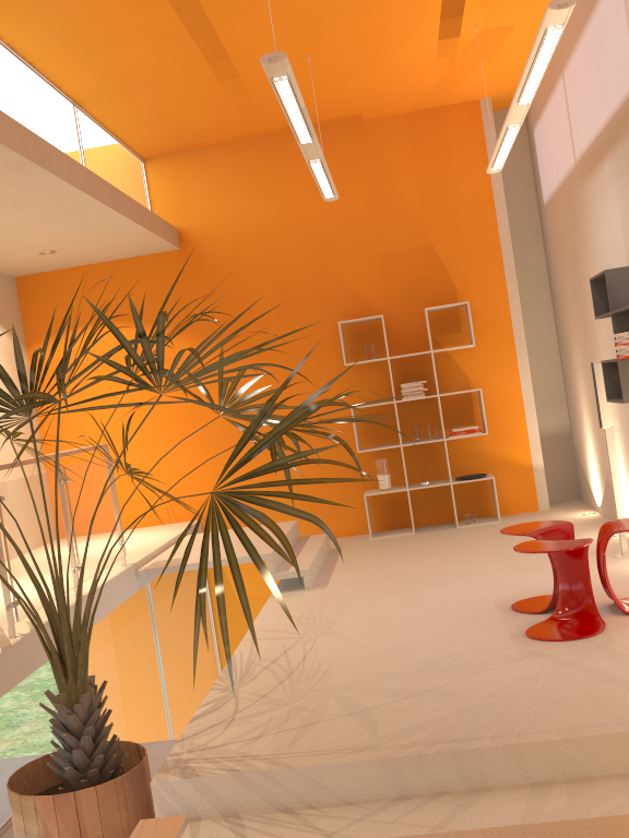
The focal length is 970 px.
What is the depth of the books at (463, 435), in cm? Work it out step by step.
Endpoints: (447, 437), (482, 433)
Actual size ≈ 31.3 cm
Size in pixels = sqrt((482 - 447)^2 + (437 - 433)^2) = 35 px
Distance = focal length * actual size / size in pixels = 970 * 31.3 / 35 = 867.5 cm
